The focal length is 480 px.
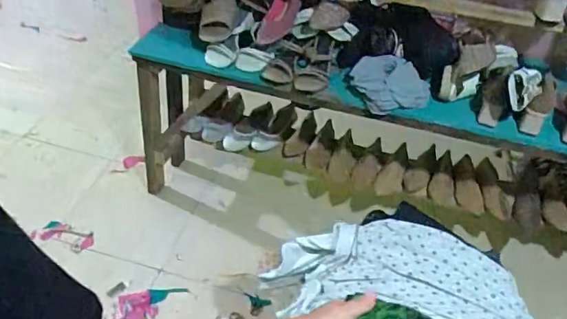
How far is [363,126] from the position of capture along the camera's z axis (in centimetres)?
165.3

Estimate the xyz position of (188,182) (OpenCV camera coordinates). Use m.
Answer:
(-0.346, 0.084, 1.766)

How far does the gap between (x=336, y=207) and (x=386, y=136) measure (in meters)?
0.33

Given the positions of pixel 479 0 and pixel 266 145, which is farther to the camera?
pixel 266 145

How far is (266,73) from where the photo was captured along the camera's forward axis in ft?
4.25

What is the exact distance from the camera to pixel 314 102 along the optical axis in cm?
126.1

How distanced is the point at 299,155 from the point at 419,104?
0.55m

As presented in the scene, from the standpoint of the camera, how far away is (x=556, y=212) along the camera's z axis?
1.54 m

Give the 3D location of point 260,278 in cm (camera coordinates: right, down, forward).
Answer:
(-5.3, 27.3, 110.6)

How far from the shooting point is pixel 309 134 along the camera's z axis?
1.73 metres

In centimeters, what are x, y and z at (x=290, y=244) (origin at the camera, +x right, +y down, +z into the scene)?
(1.6, 18.6, 105.7)

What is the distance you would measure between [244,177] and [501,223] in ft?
2.94

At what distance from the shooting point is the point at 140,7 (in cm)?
132.7

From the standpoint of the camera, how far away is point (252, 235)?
171.3cm

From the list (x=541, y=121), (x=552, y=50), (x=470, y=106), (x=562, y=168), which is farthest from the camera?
(x=562, y=168)

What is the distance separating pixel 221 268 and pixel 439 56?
0.96 metres

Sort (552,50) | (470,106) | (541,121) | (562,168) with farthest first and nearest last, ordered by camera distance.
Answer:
1. (562,168)
2. (552,50)
3. (470,106)
4. (541,121)

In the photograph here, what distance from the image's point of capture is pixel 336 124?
168.3 cm

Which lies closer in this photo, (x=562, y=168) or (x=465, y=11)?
(x=465, y=11)

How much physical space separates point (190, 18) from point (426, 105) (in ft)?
2.10

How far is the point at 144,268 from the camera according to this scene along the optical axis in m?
1.50

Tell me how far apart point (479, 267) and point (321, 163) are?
33.21 inches

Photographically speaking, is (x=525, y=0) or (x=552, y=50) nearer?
(x=525, y=0)
